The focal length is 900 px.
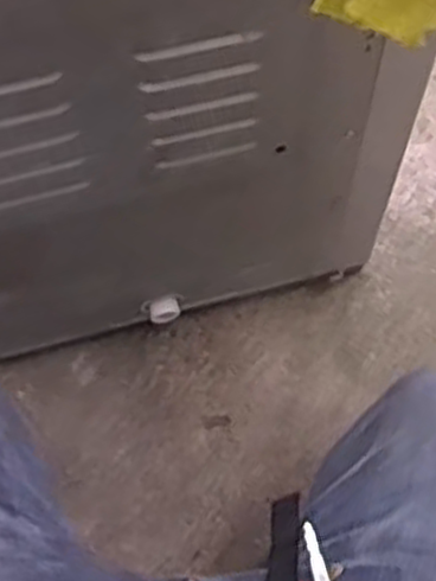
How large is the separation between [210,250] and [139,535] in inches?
12.94

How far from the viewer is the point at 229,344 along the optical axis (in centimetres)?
109.9

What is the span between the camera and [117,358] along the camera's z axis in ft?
3.586

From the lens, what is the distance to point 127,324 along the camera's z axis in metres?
1.066

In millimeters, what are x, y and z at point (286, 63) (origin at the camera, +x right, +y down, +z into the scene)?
(51, -170, 662)

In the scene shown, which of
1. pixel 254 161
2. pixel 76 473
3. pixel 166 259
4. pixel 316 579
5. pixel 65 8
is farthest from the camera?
pixel 76 473

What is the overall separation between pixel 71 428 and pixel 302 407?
10.43 inches

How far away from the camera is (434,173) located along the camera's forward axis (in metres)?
1.183

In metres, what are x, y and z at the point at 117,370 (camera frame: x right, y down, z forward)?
(-0.116, 0.092, 1.087)

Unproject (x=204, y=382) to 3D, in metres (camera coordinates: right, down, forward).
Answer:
(-0.015, 0.107, 1.082)

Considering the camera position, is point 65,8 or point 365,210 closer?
point 65,8

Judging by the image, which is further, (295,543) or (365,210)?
(365,210)

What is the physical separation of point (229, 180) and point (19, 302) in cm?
26.5

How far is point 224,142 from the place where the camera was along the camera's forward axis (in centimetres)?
73.8

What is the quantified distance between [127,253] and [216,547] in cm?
34.8

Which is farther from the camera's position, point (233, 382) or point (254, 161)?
point (233, 382)

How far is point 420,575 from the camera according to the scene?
25.28 inches

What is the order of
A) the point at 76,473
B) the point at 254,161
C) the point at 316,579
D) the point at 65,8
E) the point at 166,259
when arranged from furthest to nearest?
1. the point at 76,473
2. the point at 166,259
3. the point at 254,161
4. the point at 316,579
5. the point at 65,8

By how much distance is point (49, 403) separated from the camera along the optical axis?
107.6 centimetres

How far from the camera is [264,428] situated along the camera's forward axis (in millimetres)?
1060

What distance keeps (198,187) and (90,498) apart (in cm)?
41.8

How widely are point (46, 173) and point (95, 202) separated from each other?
69mm

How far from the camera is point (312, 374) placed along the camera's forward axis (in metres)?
1.081
